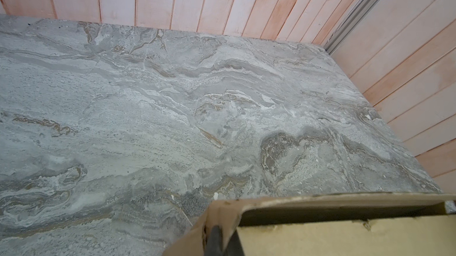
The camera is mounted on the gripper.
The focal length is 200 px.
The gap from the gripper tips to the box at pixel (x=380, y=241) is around 116 millimeters.
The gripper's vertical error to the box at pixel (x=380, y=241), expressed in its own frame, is 39 millimeters down.
